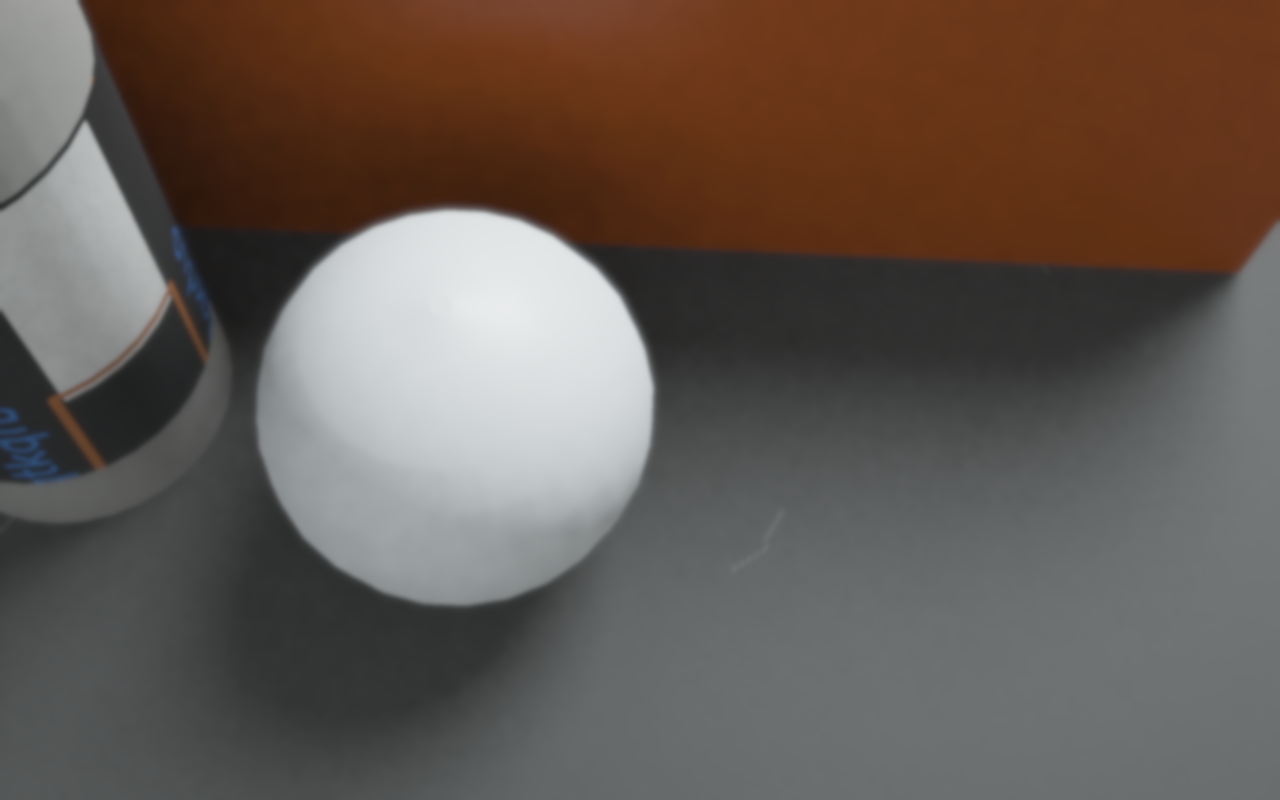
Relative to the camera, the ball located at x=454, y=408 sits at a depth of 18 centimeters.
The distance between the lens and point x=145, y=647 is 22 centimeters.
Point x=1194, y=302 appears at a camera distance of 25 centimeters.
